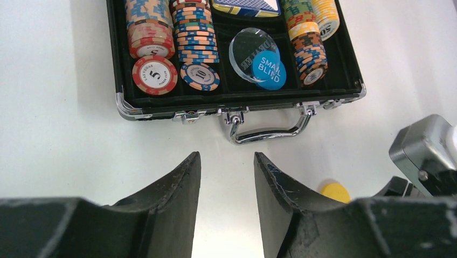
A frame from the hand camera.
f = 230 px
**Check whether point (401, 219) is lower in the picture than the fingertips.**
Yes.

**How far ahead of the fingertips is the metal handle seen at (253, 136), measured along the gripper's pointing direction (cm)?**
In the pointing direction, the distance still to close between the jaws and the metal handle seen at (253, 136) is 7.5 centimetres.

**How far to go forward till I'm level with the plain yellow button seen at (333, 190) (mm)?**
For the fingertips to be even with the plain yellow button seen at (333, 190), the arm must advance 44 millimetres.

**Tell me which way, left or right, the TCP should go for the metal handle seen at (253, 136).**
To line up with the metal handle seen at (253, 136), the gripper must shift right.

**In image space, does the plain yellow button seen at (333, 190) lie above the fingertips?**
No.

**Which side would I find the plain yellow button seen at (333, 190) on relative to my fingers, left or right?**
Horizontally, the plain yellow button seen at (333, 190) is offset from the gripper to the right.

